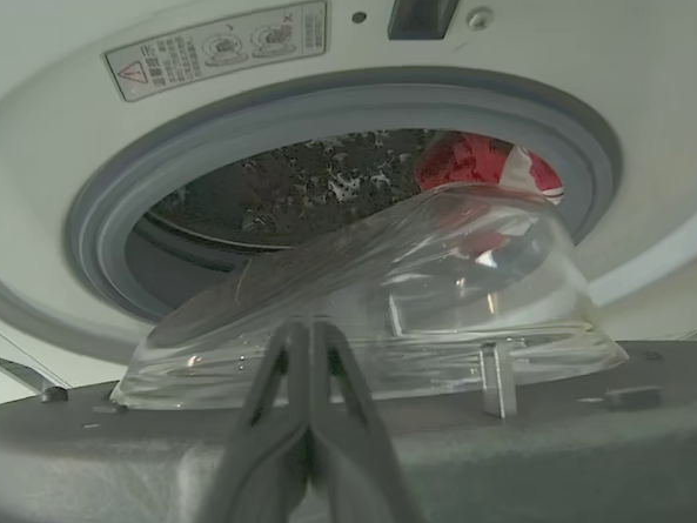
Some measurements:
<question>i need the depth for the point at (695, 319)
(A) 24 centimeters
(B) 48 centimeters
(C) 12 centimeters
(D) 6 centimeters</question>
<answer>(B)</answer>
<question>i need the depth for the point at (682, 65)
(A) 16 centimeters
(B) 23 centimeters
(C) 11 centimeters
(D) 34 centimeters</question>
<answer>(B)</answer>
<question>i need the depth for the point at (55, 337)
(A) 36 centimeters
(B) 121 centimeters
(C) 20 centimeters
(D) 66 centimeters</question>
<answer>(A)</answer>
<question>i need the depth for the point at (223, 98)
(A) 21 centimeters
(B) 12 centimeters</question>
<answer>(A)</answer>
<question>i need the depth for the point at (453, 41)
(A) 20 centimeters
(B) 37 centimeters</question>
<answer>(A)</answer>
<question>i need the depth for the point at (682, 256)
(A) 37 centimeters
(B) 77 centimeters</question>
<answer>(A)</answer>
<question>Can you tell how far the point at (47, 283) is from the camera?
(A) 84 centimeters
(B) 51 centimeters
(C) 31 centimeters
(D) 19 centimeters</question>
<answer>(C)</answer>
